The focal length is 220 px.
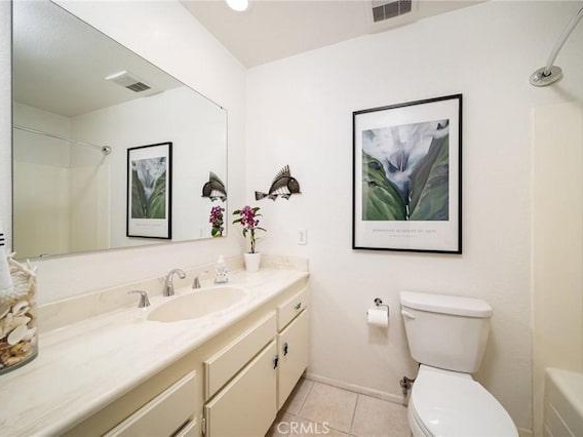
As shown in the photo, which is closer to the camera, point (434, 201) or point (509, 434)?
point (509, 434)

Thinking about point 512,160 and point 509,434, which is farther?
point 512,160

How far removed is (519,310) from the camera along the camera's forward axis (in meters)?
1.12

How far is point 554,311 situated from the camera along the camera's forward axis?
1.06 meters

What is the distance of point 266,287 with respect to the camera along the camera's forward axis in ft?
4.09

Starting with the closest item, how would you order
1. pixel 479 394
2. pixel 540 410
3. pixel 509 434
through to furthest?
pixel 509 434, pixel 479 394, pixel 540 410

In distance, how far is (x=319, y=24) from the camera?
1398 millimetres

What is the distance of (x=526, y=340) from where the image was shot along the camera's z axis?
1.11 m

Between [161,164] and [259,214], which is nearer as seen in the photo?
[161,164]

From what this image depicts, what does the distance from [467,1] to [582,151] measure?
103 cm

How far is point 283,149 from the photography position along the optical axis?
67.4 inches

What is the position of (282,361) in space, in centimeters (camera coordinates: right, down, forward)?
(-4, 81, 124)

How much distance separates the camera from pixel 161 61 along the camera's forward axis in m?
1.24

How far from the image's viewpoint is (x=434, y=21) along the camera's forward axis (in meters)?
1.28

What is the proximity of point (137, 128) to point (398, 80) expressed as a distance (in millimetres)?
1542

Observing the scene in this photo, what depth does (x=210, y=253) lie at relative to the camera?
1522 millimetres

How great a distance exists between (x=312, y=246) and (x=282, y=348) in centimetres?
68

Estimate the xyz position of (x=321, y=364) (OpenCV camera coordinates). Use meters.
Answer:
(0.23, 1.07, 1.59)

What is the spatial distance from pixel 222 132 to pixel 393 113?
1177mm

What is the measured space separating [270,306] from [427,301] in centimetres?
87

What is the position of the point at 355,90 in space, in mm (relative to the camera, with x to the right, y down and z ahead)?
(452, -878, 1488)

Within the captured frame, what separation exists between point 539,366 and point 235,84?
261 centimetres

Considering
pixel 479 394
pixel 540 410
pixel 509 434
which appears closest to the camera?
pixel 509 434
